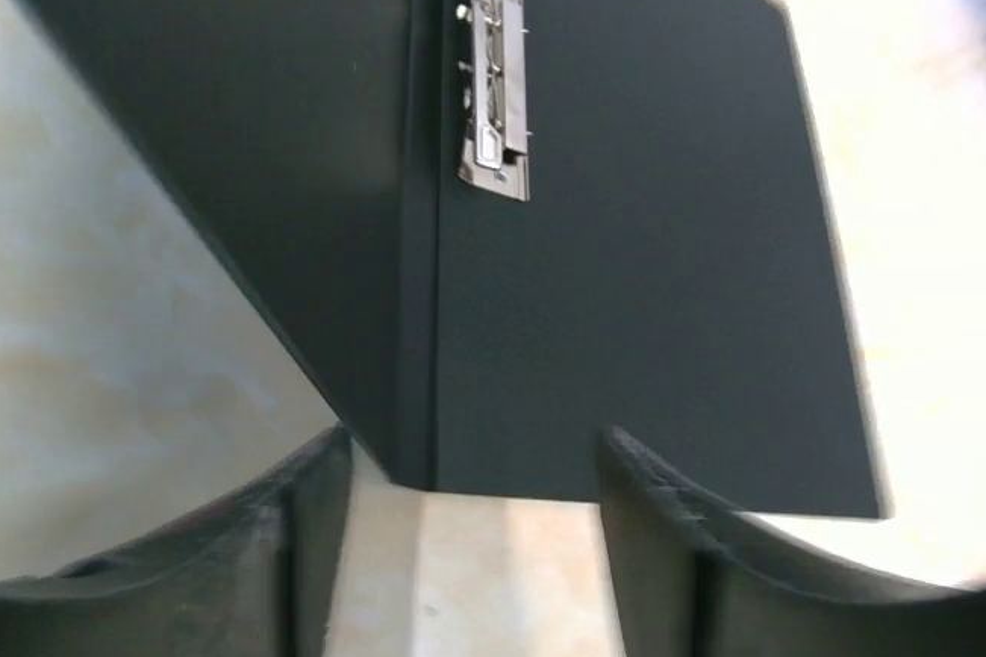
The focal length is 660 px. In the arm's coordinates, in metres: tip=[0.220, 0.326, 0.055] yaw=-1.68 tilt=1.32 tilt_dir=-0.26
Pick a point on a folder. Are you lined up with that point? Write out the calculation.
Folder: at (635, 288)
Where the gripper would land, going straight down: (400, 475)
Offset right in the picture ~ 0.092 m
Offset up in the picture ~ 0.084 m
Picture right, in the arm's axes = (cos(yaw), sin(yaw)) = (cos(-1.68), sin(-1.68)) = (-0.109, -0.994)
Picture up, in the arm's axes = (-sin(yaw), cos(yaw)) = (0.994, -0.109)
Move = offset right * picture right + offset up * picture up = 0.092 * (-0.109, -0.994) + 0.084 * (0.994, -0.109) = (0.073, -0.101) m
Goal = tip + move = (0.220, 0.326) + (0.073, -0.101) = (0.293, 0.225) m
Length of the move = sqrt(0.073**2 + (-0.101)**2) = 0.125 m
Lined up (within 0.02 m)? 0.125 >= 0.02, so no
